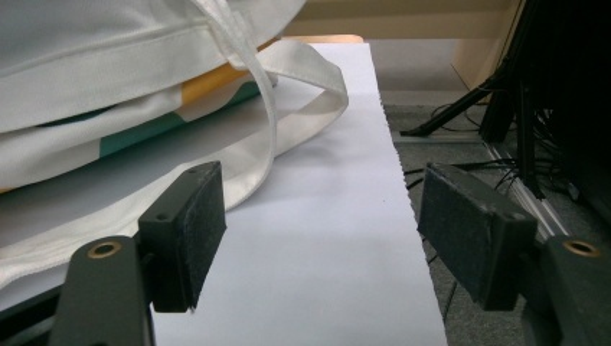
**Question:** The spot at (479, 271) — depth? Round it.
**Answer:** About 8 cm

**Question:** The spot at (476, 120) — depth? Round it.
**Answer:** About 147 cm

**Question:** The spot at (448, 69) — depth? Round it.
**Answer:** About 194 cm

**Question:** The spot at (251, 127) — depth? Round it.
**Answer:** About 26 cm

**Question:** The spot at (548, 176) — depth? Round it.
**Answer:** About 116 cm

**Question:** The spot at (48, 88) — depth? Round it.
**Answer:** About 17 cm

